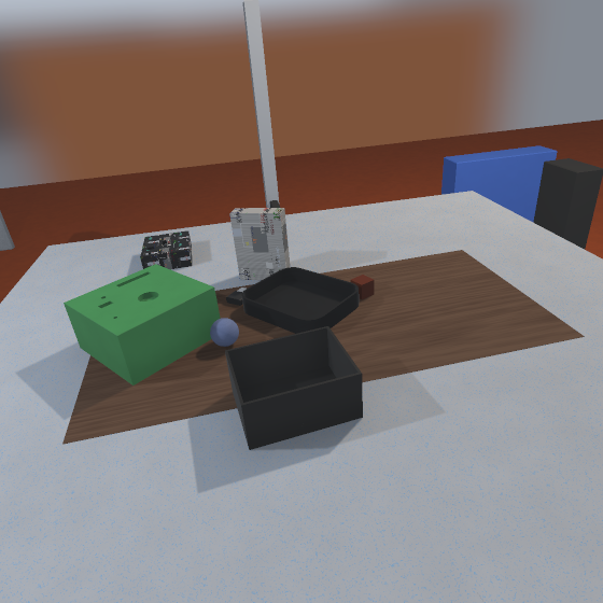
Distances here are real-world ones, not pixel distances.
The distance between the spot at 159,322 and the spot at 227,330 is 0.090 m.
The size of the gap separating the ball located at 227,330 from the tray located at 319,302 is 0.054 m.
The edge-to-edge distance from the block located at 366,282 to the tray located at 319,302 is 0.007 m.
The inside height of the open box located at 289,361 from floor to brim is 0.058 m.
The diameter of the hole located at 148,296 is 0.028 m.
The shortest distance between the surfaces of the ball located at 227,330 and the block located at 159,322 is 0.008 m.
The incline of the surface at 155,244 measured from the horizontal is 1 deg.
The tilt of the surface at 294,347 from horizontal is 90 deg.
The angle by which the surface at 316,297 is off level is 0 deg.
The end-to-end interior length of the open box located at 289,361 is 0.122 m.
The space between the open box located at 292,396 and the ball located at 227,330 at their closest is 0.086 m.
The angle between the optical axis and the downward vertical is 61 deg.
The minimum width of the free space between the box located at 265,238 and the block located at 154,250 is 0.120 m.
